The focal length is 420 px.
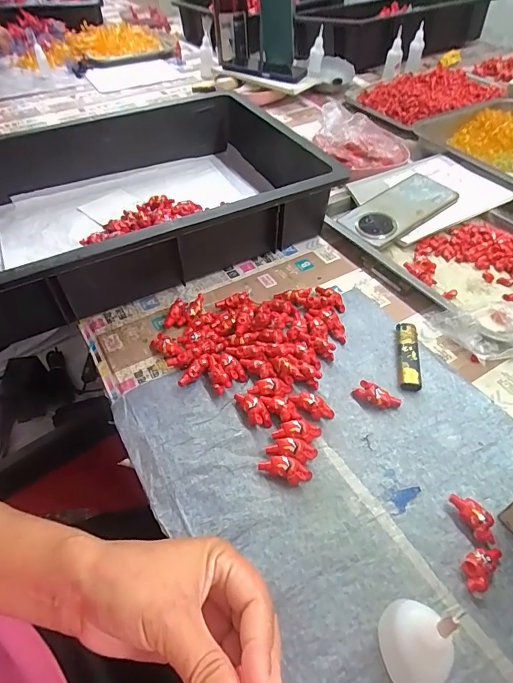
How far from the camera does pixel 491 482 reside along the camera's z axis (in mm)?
340

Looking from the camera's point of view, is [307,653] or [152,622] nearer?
[152,622]

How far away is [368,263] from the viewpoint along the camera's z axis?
0.516 metres

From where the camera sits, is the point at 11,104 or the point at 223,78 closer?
the point at 223,78

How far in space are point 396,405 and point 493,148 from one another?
0.560m

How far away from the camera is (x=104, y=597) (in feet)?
0.734

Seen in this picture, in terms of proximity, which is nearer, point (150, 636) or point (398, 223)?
point (150, 636)

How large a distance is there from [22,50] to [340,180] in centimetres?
138.5

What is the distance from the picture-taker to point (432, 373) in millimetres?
414

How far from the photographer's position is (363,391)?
0.390 metres

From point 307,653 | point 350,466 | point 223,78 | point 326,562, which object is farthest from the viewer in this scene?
point 223,78

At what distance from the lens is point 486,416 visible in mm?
380

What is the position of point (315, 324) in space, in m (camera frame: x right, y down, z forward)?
(0.062, -0.018, 0.441)

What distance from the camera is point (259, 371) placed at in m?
0.403

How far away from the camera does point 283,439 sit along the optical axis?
35.4 centimetres

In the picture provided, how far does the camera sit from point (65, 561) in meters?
0.244

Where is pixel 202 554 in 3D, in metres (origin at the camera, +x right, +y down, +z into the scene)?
(-0.032, 0.127, 0.250)

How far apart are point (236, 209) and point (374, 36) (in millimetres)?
756

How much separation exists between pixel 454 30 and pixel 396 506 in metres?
1.155

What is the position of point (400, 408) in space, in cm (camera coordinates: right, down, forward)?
(13.2, 6.1, 38.6)

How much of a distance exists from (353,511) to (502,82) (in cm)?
94.8

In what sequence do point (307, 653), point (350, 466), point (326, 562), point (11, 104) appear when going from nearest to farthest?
point (307, 653), point (326, 562), point (350, 466), point (11, 104)

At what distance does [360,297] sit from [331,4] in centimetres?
109.7
